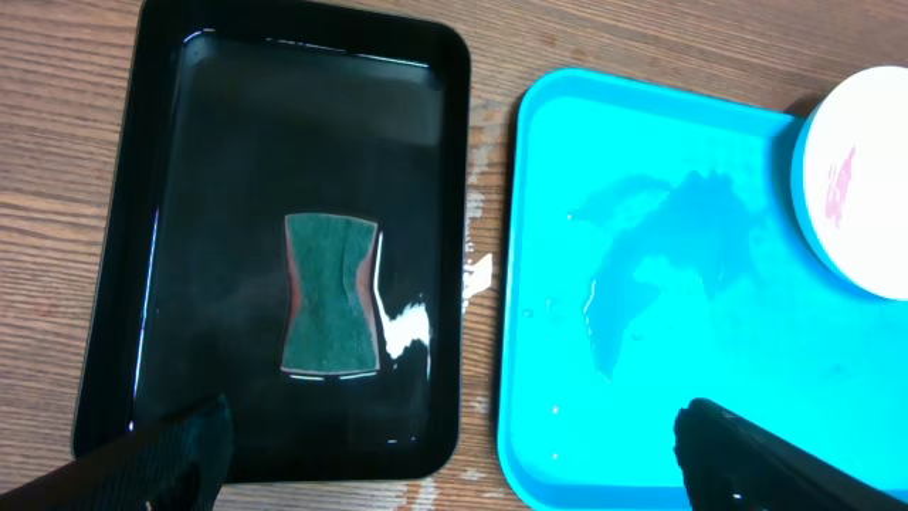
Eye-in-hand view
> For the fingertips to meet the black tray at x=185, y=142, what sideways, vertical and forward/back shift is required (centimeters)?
Using the gripper's own axes, the move from the fingertips to the black tray at x=185, y=142 is 16.6 cm to the left, 1.1 cm up and 21.3 cm forward.
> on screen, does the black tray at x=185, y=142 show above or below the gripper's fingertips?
In the picture, the black tray at x=185, y=142 is above the gripper's fingertips.
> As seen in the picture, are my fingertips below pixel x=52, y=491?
No.
